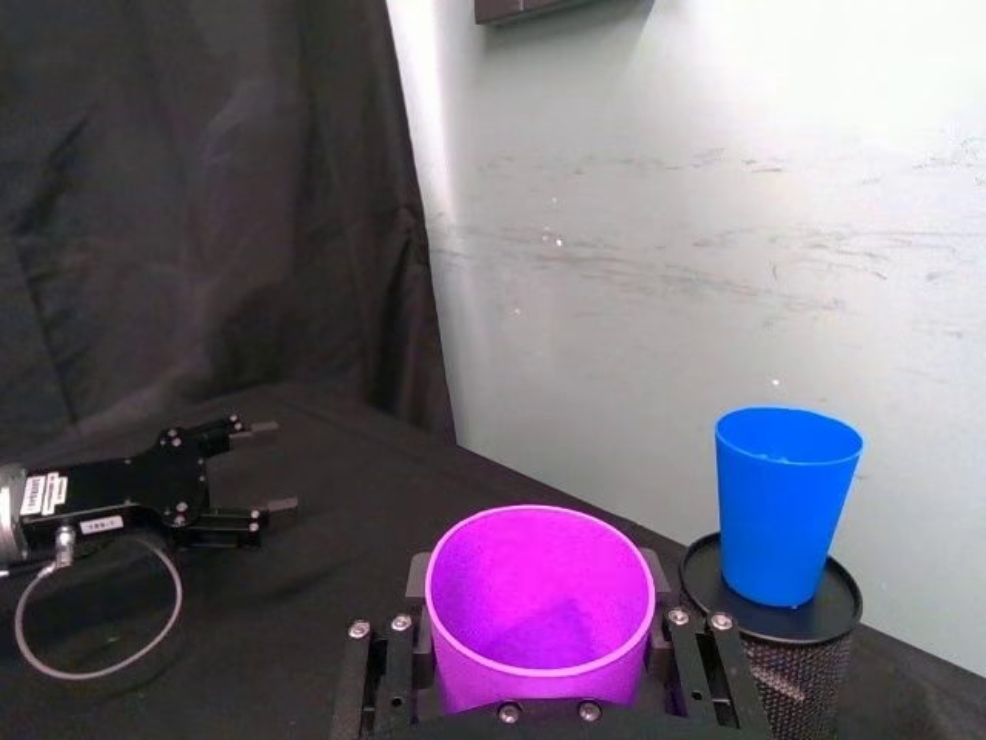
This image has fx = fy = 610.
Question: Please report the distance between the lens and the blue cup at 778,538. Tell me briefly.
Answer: The blue cup at 778,538 sits 271 mm from the camera.

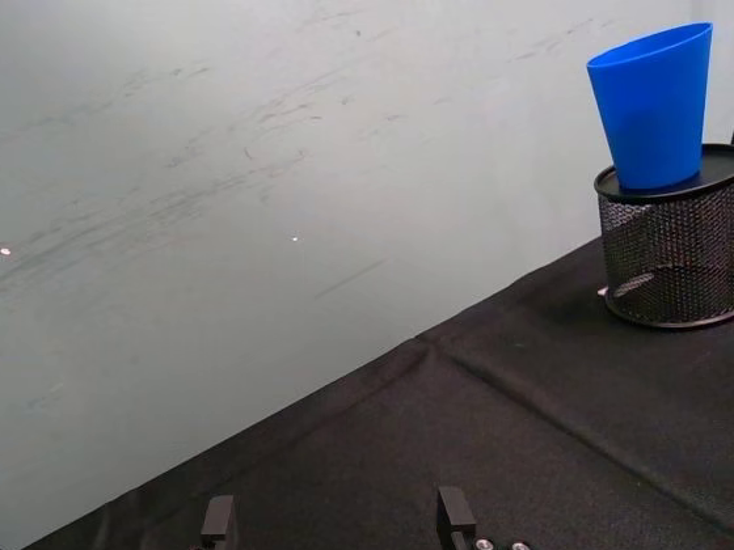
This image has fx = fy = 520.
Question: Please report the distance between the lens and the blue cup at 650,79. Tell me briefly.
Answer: The blue cup at 650,79 sits 286 mm from the camera.

